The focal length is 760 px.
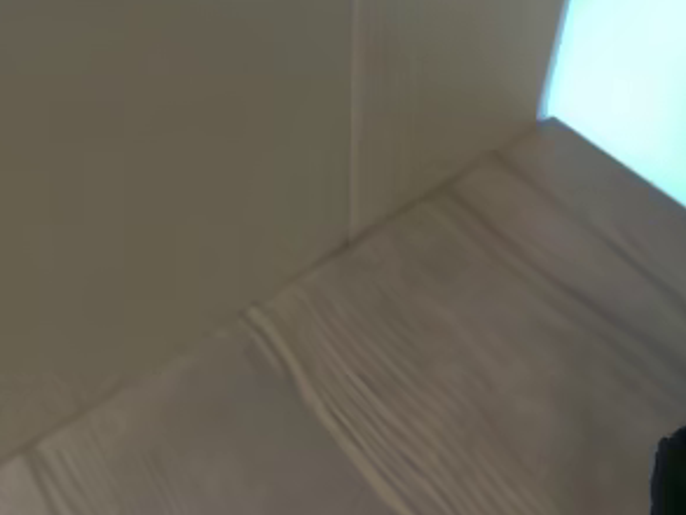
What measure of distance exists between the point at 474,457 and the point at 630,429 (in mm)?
111

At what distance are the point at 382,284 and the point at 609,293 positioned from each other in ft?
0.58

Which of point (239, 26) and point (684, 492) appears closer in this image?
point (684, 492)

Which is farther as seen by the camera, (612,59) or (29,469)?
(612,59)

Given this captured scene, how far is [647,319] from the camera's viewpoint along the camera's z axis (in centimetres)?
60.5

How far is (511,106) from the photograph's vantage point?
0.69 metres

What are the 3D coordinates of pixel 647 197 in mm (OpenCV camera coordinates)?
(261, -53, 676)

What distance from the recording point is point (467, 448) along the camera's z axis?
0.55m

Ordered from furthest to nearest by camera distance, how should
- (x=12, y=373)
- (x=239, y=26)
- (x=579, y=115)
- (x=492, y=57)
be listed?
(x=579, y=115) → (x=492, y=57) → (x=12, y=373) → (x=239, y=26)

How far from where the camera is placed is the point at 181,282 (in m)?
0.54

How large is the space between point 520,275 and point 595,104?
17.9 cm

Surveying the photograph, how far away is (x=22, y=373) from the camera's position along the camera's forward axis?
0.50m

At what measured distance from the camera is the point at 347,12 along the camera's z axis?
0.47m

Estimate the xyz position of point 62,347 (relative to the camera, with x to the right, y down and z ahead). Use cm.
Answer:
(-19.1, 6.1, 50.8)

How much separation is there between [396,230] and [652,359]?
0.724ft

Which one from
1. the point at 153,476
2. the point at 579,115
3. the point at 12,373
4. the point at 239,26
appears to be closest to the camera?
the point at 239,26

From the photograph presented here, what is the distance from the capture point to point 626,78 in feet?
2.11

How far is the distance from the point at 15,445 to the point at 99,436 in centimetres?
6.0

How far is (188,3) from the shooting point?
0.39 meters

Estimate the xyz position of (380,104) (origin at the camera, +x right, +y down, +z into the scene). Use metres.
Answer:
(0.027, -0.114, 0.560)

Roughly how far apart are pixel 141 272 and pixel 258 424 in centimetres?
14.5

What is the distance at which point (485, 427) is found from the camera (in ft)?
1.83

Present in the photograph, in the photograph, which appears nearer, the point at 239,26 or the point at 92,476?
the point at 239,26
